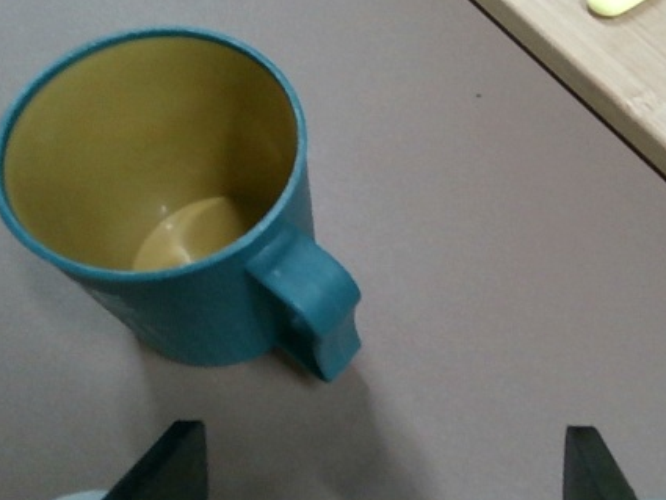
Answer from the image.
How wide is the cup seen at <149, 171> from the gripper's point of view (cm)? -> 6.6
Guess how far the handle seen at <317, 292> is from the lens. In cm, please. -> 16.3
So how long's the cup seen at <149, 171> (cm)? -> 11.4
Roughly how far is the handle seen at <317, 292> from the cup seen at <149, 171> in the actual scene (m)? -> 0.105
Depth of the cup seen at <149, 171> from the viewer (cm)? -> 22.6
